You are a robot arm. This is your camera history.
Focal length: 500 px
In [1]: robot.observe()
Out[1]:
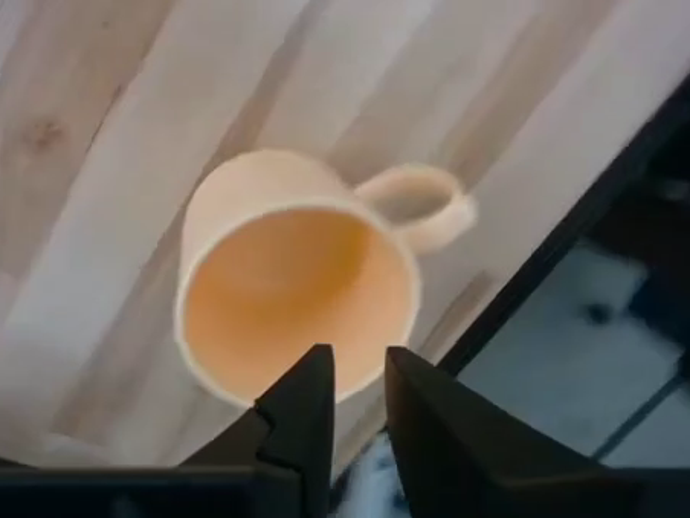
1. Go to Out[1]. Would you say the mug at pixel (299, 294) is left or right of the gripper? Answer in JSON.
{"estimate": "left"}
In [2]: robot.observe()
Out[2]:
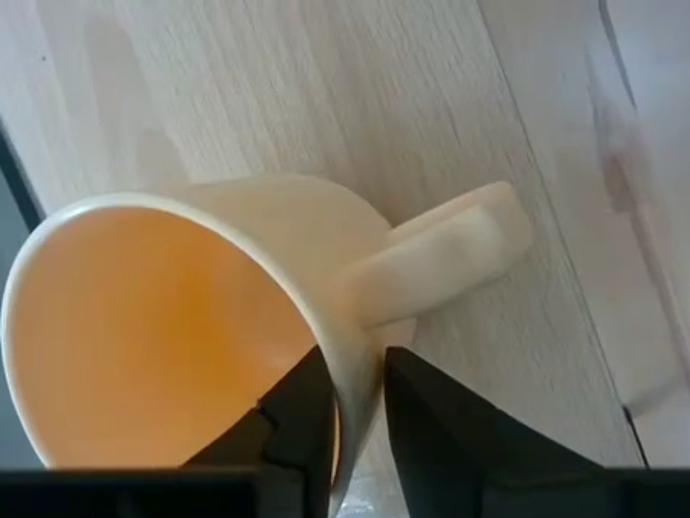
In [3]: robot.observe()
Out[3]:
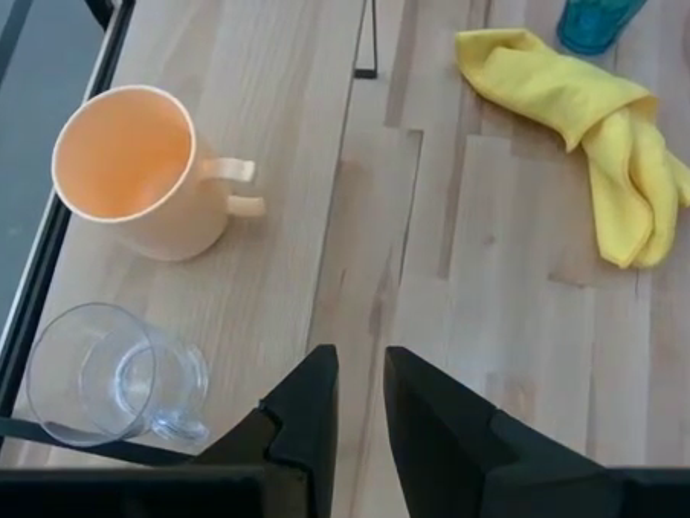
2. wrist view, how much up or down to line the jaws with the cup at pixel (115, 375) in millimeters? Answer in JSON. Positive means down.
{"down_mm": 118}
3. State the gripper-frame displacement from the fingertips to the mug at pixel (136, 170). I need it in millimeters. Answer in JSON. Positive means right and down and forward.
{"right_mm": -126, "down_mm": -14, "forward_mm": 226}
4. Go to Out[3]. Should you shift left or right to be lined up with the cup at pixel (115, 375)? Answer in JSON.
{"estimate": "left"}
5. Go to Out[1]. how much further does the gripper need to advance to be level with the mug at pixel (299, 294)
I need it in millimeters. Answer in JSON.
{"estimate_mm": 140}
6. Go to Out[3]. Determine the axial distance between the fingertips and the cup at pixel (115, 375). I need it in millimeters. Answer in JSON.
{"estimate_mm": 194}
